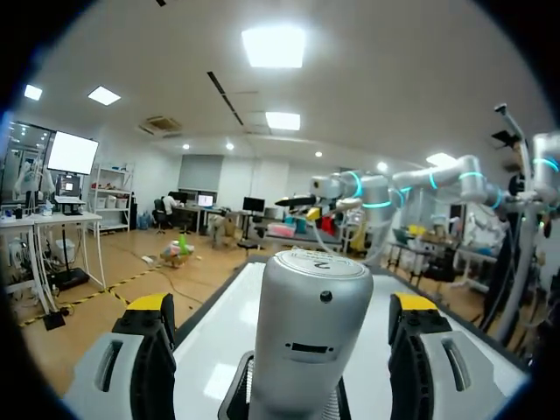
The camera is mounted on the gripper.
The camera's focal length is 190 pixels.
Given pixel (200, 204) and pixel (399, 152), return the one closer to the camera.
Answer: pixel (399, 152)
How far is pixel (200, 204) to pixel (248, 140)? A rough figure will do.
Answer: 2.1 m
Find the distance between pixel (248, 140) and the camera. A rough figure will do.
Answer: 4.1 m
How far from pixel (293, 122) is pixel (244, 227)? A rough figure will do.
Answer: 2.9 m
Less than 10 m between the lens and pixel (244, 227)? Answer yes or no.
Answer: yes
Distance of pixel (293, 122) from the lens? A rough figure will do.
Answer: 3.1 m
